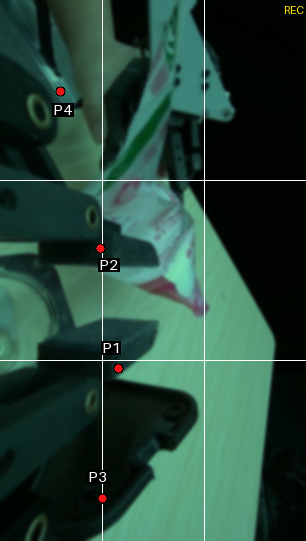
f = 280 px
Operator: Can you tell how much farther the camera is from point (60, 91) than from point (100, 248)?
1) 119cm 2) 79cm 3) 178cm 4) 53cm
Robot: 1
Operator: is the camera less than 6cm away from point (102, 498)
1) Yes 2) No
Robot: 2
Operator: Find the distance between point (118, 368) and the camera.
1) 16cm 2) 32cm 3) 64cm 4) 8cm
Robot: 4
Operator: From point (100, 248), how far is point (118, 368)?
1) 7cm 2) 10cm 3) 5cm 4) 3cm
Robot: 4
